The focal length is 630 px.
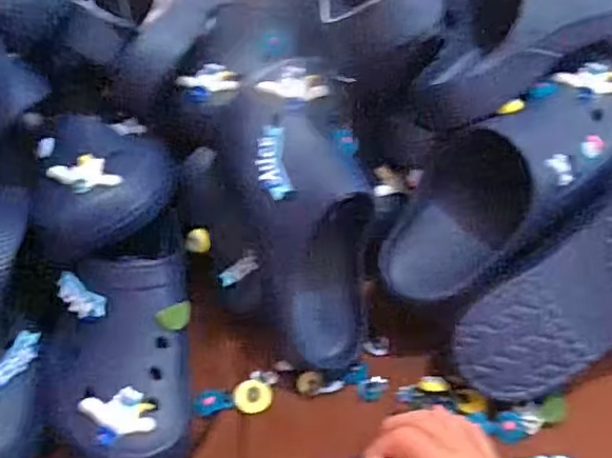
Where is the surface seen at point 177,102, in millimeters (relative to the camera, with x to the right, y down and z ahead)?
(-122, -120, 594)

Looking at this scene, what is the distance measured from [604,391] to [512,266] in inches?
9.77

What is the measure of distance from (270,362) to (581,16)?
0.434m

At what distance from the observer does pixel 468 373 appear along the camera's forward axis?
518 mm

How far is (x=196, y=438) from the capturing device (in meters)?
0.532

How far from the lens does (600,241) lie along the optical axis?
53.1cm

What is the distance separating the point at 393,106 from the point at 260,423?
12.59 inches

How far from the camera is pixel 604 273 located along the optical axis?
1.732 feet

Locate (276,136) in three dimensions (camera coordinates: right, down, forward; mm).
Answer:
(-25, -79, 535)

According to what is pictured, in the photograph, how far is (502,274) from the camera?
21.16 inches

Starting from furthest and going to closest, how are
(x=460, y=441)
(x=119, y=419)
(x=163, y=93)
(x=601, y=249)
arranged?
(x=163, y=93) > (x=601, y=249) > (x=119, y=419) > (x=460, y=441)

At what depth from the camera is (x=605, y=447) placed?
2.174 ft

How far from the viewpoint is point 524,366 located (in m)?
0.521

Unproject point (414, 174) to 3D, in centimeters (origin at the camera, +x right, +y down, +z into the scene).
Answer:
(10.4, -5.3, 60.4)

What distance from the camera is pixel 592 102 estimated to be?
22.47 inches

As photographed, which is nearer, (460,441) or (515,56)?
(460,441)

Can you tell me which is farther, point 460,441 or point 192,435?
point 192,435

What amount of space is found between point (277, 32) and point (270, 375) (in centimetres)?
33.7

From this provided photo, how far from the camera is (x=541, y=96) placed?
0.571 metres

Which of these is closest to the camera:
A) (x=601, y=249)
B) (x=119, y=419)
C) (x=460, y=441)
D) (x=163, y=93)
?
(x=460, y=441)

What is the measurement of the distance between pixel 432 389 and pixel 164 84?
366mm

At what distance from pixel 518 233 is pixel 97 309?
1.163 feet

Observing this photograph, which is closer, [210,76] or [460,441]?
[460,441]
